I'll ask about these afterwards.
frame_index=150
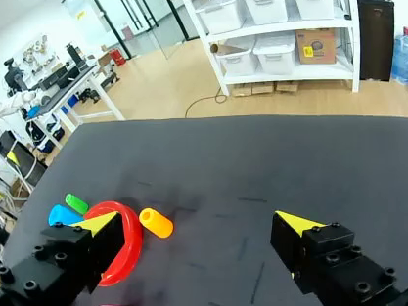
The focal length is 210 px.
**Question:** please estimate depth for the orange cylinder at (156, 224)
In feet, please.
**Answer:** Somewhere near 0.9 ft.

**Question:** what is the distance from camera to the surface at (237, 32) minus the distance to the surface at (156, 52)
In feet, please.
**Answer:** My estimate is -7.7 ft.

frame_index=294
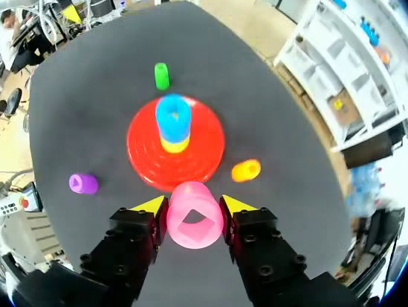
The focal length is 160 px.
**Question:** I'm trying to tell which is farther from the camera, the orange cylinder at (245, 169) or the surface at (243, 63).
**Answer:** The farther one is the surface at (243, 63).

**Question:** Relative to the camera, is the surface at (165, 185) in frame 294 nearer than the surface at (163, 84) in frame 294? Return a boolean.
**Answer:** True

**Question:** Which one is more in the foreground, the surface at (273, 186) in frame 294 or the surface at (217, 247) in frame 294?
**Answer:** That's the surface at (217, 247) in frame 294.

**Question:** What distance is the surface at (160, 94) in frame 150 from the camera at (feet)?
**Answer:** About 7.4 ft.

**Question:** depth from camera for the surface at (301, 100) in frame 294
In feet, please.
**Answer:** The depth is 4.2 ft.

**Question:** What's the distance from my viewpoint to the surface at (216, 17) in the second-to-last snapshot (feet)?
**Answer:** Looks like 3.8 ft.

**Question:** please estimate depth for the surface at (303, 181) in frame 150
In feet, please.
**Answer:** Close to 0.9 ft.

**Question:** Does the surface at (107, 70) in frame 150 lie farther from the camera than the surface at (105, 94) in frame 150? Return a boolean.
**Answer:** True

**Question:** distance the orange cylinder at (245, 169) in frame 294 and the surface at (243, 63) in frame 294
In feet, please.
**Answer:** Looks like 0.9 ft.

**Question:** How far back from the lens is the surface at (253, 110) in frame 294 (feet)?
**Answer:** Its depth is about 1.1 ft.

